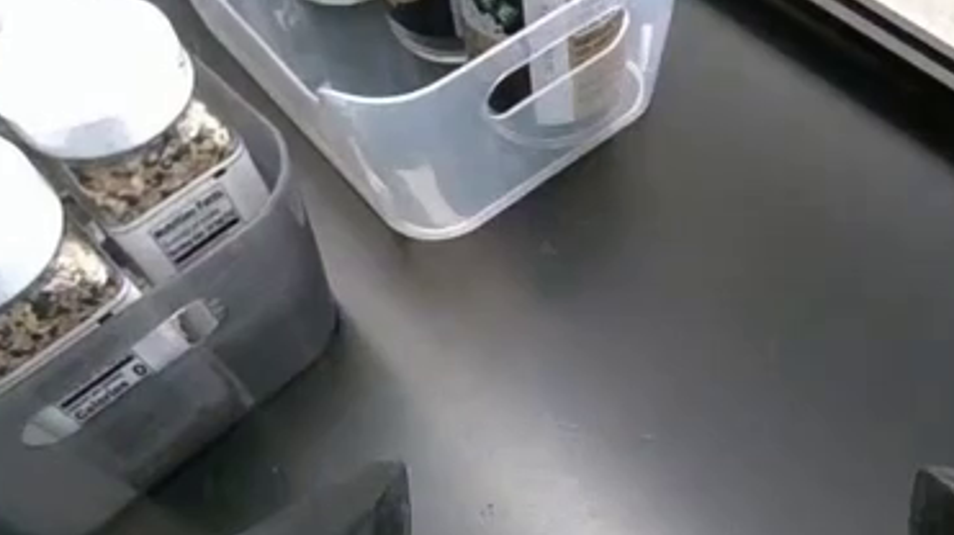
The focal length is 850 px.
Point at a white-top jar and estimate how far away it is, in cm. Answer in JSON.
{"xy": [83, 70], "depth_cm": 20.2}
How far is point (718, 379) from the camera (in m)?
0.291
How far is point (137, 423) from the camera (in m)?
0.241
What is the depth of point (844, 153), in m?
0.338
